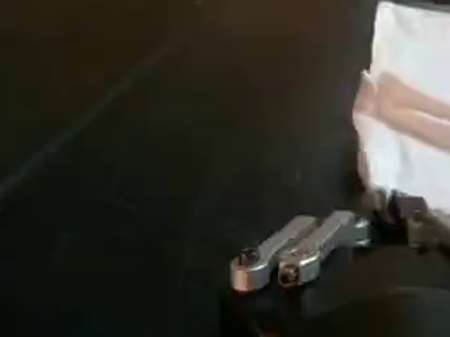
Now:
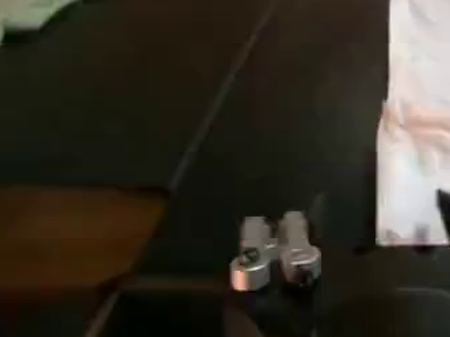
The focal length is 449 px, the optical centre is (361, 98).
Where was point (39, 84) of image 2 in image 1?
out of view
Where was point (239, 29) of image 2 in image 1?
[109, 65]
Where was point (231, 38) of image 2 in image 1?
[89, 77]
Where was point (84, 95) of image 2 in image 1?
out of view
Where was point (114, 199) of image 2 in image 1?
out of view
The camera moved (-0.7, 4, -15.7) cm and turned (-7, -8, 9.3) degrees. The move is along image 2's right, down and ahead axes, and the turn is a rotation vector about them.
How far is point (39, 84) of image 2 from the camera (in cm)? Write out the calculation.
In image 1: out of view, so can't triangulate
Depth ≈ 45.0 cm
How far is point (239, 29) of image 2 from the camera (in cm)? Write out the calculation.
In image 1: (109, 65)
Lens distortion: small
Corrected for the turn = (109, 65) rotated by (7, 8, -9.3) degrees = (177, 48)
Parallax in x = 177 − 239 = -62 px
Pixels from centre = 177 − 361 = -184 px
Depth = (focal length × move right − pixels from centre × move ahead) / parallax = (449 × (-0.7) − (-184) × (-15.7)) / (-62) = (-314.3 − 2888.8) / (-62) = -3203.1 / (-62) = 51.7 cm
